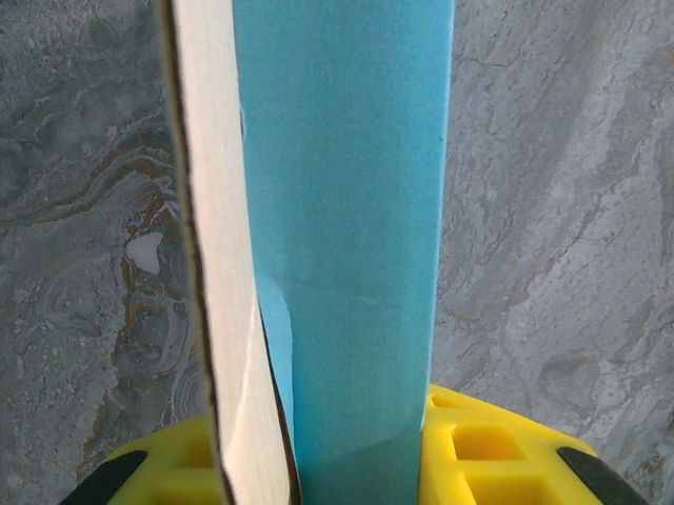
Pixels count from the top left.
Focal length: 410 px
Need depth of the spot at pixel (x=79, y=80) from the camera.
18.2 cm
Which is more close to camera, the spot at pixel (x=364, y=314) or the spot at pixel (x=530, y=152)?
the spot at pixel (x=364, y=314)
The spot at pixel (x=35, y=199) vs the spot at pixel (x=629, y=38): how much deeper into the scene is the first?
3.7 cm
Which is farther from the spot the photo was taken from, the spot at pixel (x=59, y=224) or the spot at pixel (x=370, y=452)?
the spot at pixel (x=59, y=224)
